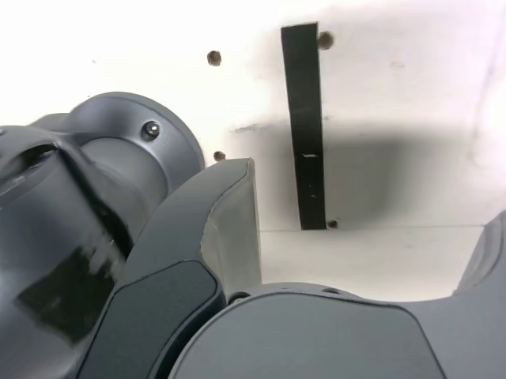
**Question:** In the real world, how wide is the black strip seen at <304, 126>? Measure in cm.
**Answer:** 2.0

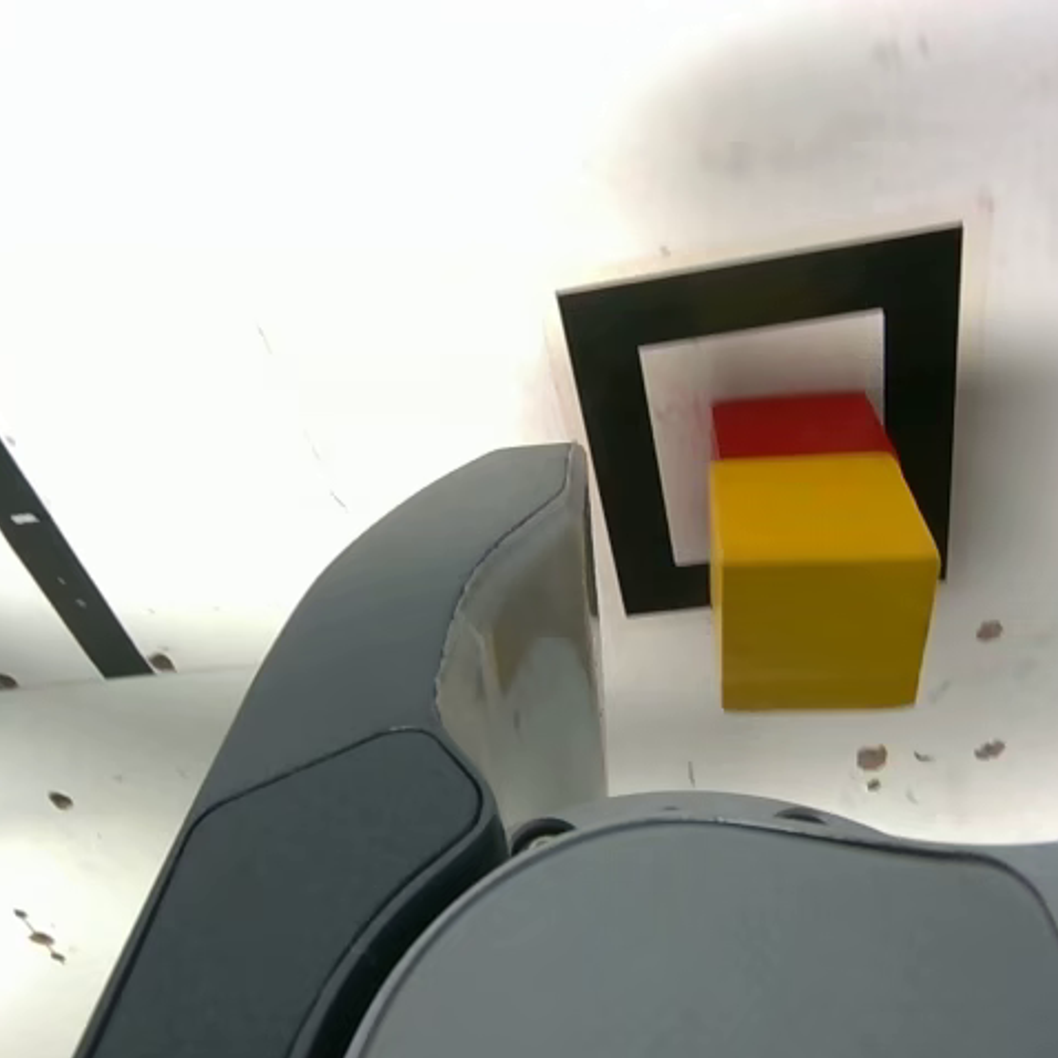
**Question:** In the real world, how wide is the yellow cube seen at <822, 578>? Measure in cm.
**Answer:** 4.2

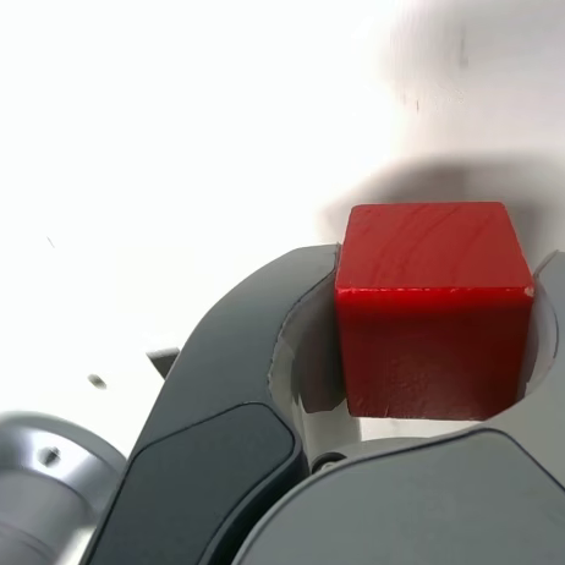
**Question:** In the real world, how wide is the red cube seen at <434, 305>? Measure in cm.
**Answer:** 3.9

